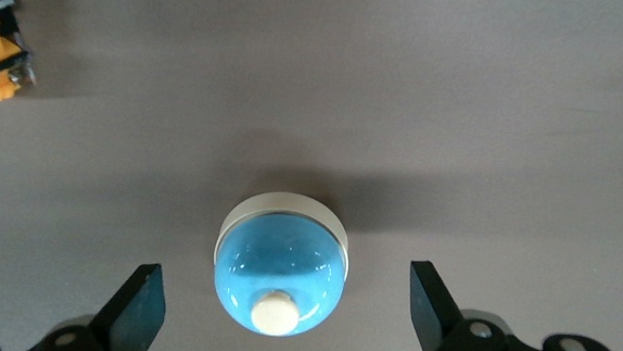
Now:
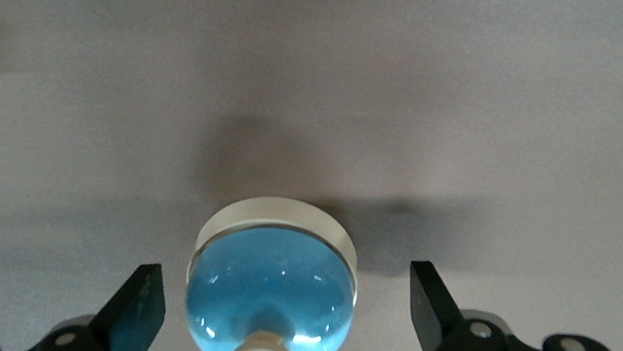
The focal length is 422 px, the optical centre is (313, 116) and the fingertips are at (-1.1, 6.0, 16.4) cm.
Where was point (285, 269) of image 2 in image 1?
[292, 246]
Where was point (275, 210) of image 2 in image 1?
[284, 201]
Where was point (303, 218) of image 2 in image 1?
[306, 208]
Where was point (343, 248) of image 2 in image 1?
[336, 230]
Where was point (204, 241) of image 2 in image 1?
[228, 227]
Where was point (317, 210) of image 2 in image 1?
[317, 202]
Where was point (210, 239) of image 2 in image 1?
[233, 224]
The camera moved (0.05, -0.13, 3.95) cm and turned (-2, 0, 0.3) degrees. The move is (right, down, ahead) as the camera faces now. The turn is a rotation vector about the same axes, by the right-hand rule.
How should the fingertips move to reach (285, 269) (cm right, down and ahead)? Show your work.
Same point in image 1: (292, 246)
Lens distortion: small
Without the rotation = (292, 246) rotated by (2, 0, -0.3) degrees = (293, 230)
Parallax in y = 230 − 269 = -39 px
Pixels from centre = 230 − 116 = 114 px
Depth = (focal length × move down − pixels from centre × move ahead) ÷ parallax = (422 × (-0.13) − 114 × 3.95) ÷ (-39) = (-54.86 − 450.3) ÷ (-39) = -505.16 ÷ (-39) = 13.0 cm
Right of the camera = (x − centre x) × depth ÷ focal length = (285 − 313) × 13.0 ÷ 422 = -0.9 cm
Down from the camera = (y − centre y) × depth ÷ focal length = (269 − 116) × 13.0 ÷ 422 = 4.7 cm
From the fingertips = (right, down, depth) − fingertips = (-0.9, 4.7, 13.0) − (-1.1, 6.0, 16.4) = (0.2, -1.3, -3.4) cm
Between the fingers? maybe
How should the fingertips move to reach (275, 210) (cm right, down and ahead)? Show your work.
Same point in image 1: (284, 201)
Lens distortion: small
Without the rotation = (284, 201) rotated by (2, 0, -0.3) degrees = (285, 186)
Parallax in y = 186 − 210 = -24 px
Pixels from centre = 186 − 116 = 70 px
Depth = (focal length × move down − pixels from centre × move ahead) ÷ parallax = (422 × (-0.13) − 70 × 3.95) ÷ (-24) = (-54.86 − 276.5) ÷ (-24) = -331.36 ÷ (-24) = 13.8 cm
Right of the camera = (x − centre x) × depth ÷ focal length = (275 − 313) × 13.8 ÷ 422 = -1.2 cm
Down from the camera = (y − centre y) × depth ÷ focal length = (210 − 116) × 13.8 ÷ 422 = 3.1 cm
From the fingertips = (right, down, depth) − fingertips = (-1.2, 3.1, 13.8) − (-1.1, 6.0, 16.4) = (-0.1, -2.9, -2.6) cm
Between the fingers? no
